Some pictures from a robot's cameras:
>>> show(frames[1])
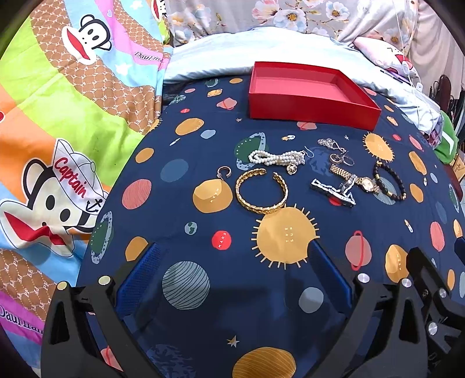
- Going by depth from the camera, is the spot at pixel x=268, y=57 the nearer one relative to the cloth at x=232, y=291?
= No.
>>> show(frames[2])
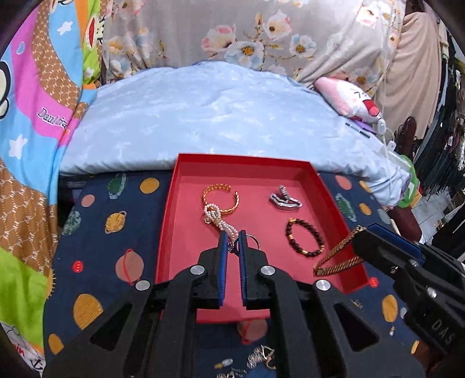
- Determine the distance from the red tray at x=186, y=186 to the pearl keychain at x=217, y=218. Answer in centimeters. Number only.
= 9.0
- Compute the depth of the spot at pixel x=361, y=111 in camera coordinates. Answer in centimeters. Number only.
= 70.1
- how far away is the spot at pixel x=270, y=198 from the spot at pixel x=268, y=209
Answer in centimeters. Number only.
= 2.0
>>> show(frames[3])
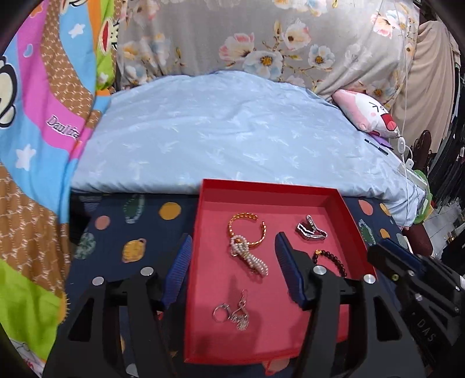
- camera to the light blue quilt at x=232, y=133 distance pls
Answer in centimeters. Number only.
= 41.2
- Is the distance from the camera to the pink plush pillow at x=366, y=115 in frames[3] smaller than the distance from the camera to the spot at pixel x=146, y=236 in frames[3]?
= No.
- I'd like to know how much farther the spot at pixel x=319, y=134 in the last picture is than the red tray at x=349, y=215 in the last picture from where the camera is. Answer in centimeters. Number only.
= 26.8
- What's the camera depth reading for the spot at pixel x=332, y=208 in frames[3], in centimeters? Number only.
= 29.4
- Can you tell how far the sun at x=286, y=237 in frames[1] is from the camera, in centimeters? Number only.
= 16.5
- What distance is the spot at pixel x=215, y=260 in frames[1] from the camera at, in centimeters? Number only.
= 15.8
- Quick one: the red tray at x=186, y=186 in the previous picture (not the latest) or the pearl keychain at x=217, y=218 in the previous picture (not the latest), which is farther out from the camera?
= red tray
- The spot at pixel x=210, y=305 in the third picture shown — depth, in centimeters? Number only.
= 17.8
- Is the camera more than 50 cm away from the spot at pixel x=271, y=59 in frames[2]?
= Yes.
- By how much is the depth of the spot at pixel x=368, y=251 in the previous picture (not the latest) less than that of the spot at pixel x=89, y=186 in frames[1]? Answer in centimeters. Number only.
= 16.1
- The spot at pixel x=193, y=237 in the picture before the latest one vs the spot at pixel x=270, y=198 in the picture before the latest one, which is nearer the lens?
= spot at pixel x=193, y=237 in the picture before the latest one
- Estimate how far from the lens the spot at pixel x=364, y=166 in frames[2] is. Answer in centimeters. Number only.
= 39.3
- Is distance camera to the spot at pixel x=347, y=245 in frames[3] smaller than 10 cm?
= No.
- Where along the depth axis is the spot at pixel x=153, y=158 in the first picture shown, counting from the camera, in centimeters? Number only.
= 25.7
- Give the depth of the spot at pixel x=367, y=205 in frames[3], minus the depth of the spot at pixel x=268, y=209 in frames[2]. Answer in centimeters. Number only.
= 4.4
